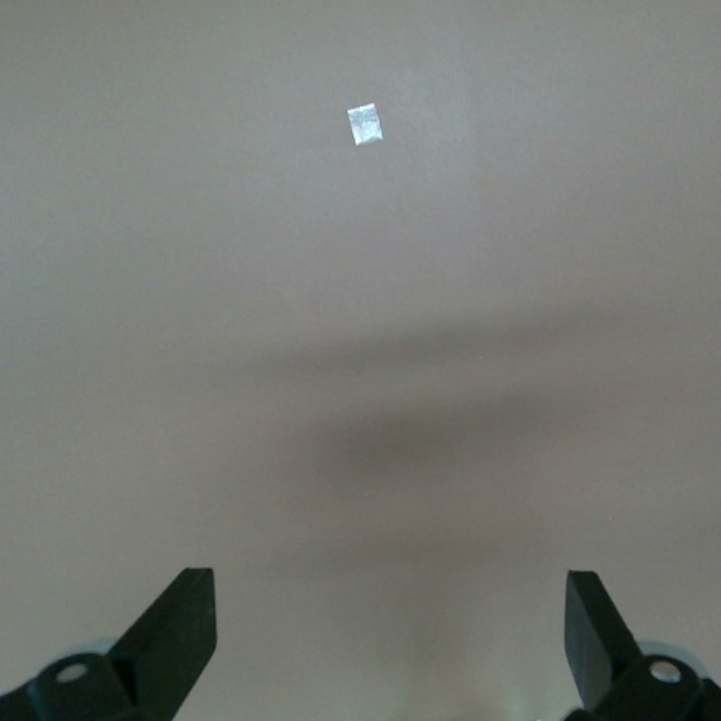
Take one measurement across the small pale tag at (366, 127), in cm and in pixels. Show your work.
Actual size ≈ 3.0 cm
Edge pixels: (361, 107), (370, 142)
Size in pixels = √((370 − 361)² + (142 − 107)²) = 36 px
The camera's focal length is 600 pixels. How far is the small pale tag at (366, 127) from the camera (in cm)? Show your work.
Distance = focal length × actual size / size in pixels = 600 × 3.0 / 36 = 50.0 cm
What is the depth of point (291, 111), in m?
0.494
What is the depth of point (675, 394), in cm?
55.9
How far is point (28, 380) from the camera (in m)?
0.549
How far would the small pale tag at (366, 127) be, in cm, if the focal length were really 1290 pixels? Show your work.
Distance = focal length × actual size / size in pixels = 1290 × 3.0 / 36 = 107.5 cm
